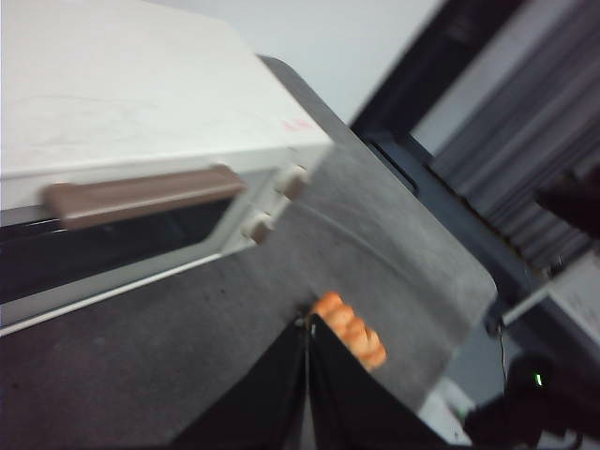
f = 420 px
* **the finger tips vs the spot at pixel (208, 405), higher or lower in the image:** Higher.
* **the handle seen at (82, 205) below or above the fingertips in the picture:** Above.
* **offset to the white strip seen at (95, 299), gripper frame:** Left 0.187 m, down 0.121 m and forward 0.223 m.
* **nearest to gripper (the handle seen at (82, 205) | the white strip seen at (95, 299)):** The handle.
